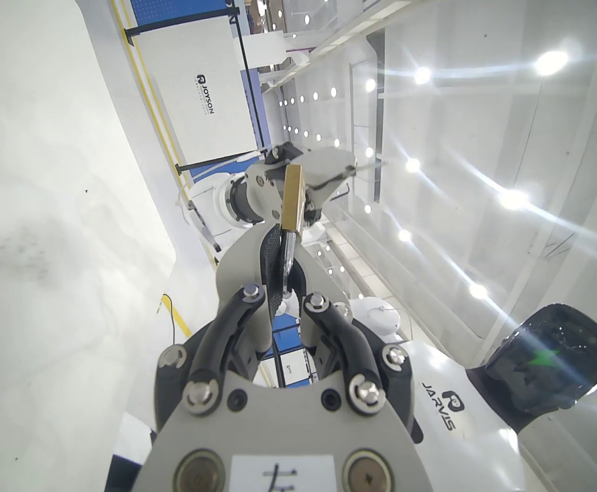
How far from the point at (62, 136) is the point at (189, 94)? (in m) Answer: Approximately 2.86m
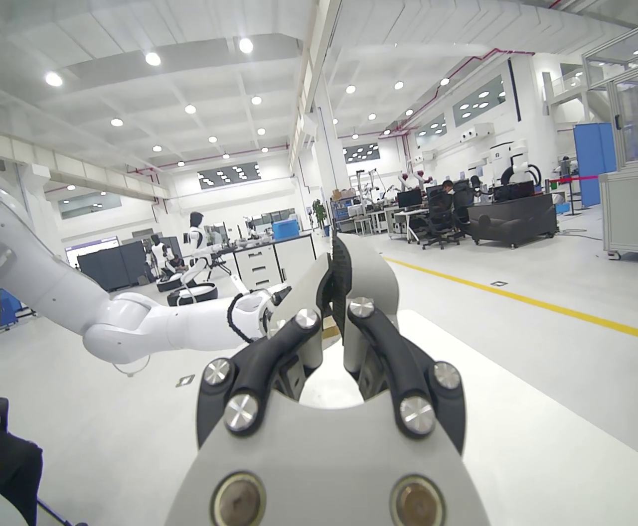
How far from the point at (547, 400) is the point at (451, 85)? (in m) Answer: Approximately 8.69m
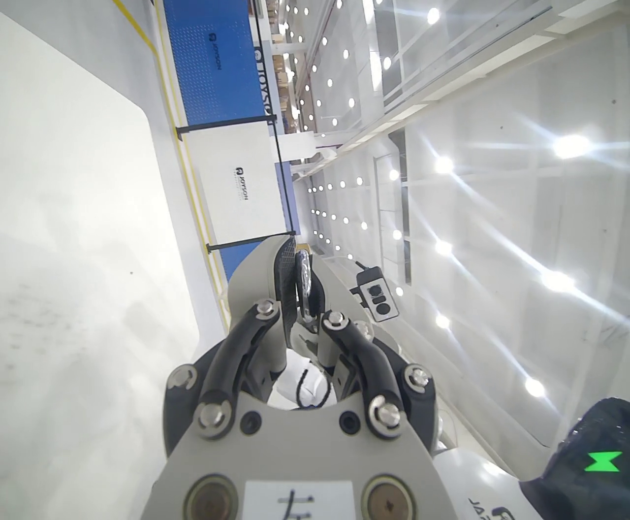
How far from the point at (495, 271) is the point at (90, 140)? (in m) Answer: Approximately 8.63m
